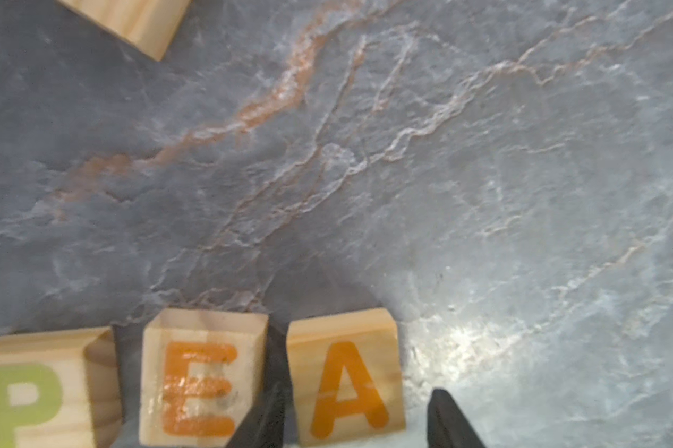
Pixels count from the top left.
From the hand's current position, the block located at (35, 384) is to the left.
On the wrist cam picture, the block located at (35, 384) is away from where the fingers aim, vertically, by 1.2 centimeters up.
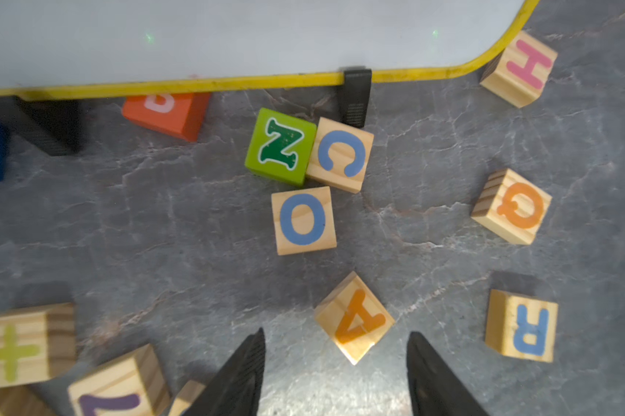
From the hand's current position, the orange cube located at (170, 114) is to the left.
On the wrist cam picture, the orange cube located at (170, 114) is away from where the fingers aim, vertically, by 7.2 centimeters up.
